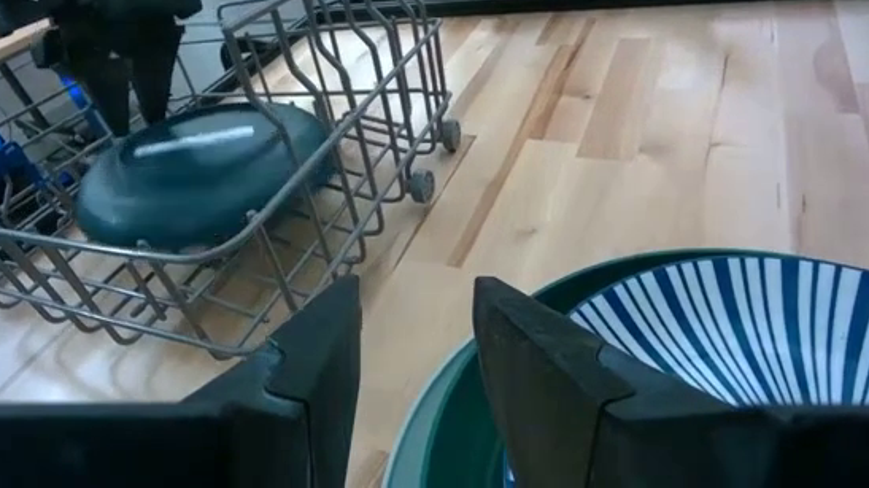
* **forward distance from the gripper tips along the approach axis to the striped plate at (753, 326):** 9.6 centimeters
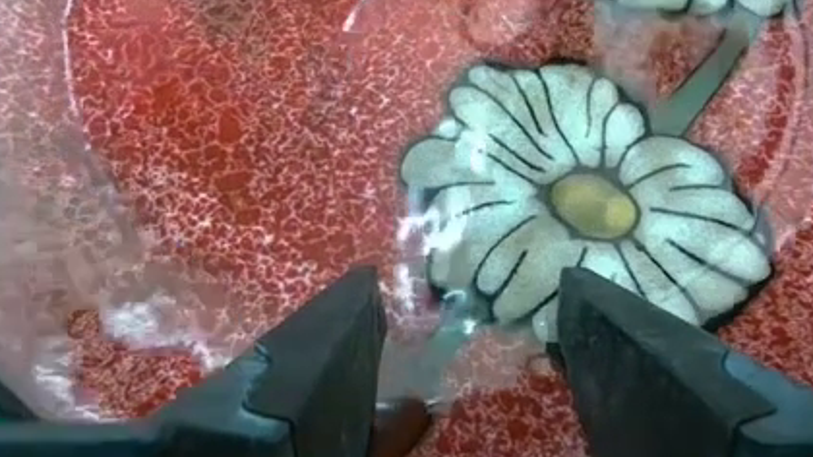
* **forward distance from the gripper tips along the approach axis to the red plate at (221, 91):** 4.1 centimeters
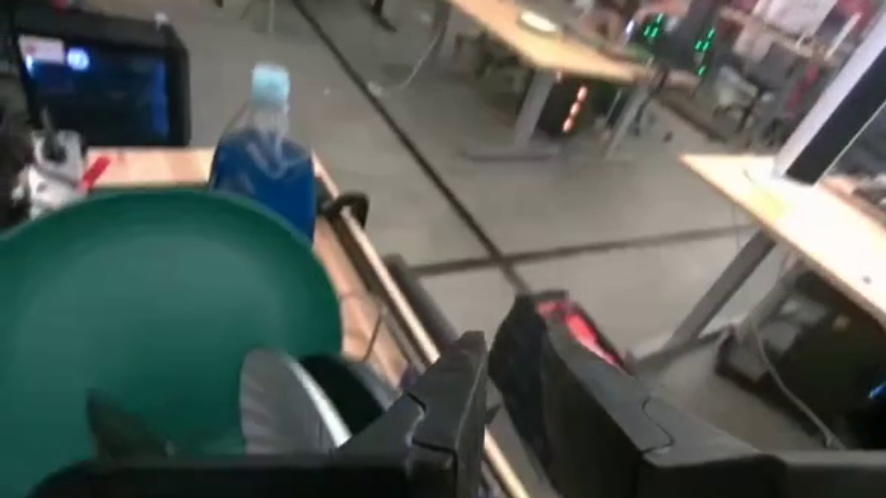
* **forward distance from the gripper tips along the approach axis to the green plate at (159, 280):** 22.7 centimeters
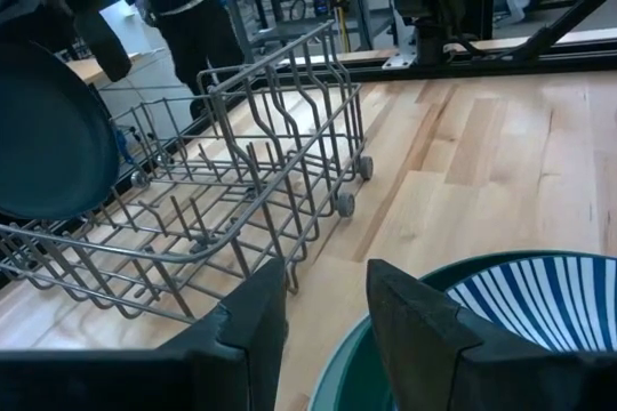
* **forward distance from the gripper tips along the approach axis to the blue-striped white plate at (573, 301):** 9.5 centimeters
